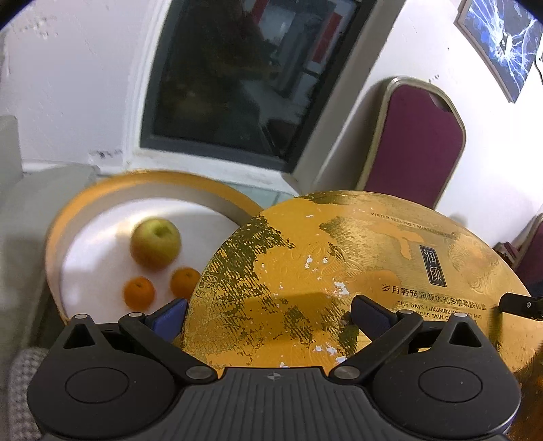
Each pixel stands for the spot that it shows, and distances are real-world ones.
distance from point (187, 281) to point (220, 124) is roughly 49.3 cm
The depth of point (131, 259) is 34.9 cm.
From where the picture was taken, point (357, 347) is about 13.1 cm away.
Point (187, 281) is at a depth of 33.2 cm.
Along the viewing axis, point (337, 160) lies beyond point (161, 344) by 58.1 cm.
